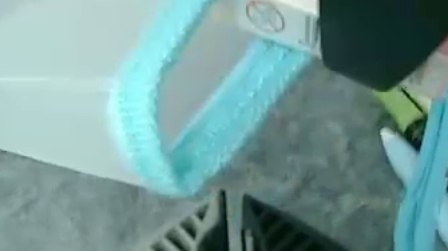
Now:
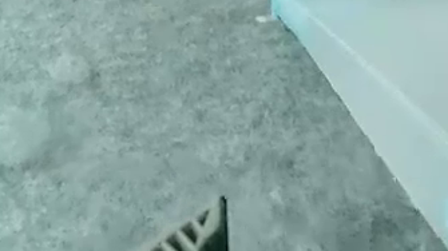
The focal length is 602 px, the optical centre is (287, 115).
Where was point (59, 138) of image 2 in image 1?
out of view
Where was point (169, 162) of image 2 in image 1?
out of view
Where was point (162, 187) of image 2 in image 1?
out of view
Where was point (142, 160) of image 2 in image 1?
out of view
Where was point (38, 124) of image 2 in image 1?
out of view
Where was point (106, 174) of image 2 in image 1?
out of view
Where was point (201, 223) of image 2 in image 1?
on the gripper
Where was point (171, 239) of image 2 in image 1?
on the gripper
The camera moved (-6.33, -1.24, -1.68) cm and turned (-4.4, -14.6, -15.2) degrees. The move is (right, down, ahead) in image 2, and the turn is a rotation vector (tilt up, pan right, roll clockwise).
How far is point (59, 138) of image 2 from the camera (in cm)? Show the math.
In image 1: out of view, so can't triangulate
Estimated depth ≈ 29.4 cm
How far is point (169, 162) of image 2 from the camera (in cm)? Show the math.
In image 1: out of view, so can't triangulate
Estimated depth ≈ 27.8 cm
